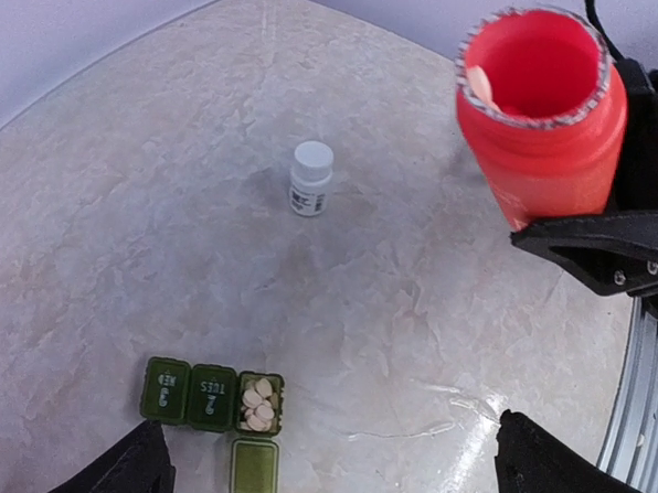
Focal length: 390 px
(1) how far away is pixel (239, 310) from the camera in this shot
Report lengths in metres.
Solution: 0.275 m
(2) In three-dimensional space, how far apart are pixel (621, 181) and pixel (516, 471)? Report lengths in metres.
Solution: 0.149 m
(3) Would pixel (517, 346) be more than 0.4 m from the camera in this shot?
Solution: no
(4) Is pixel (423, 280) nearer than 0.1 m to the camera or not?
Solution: no
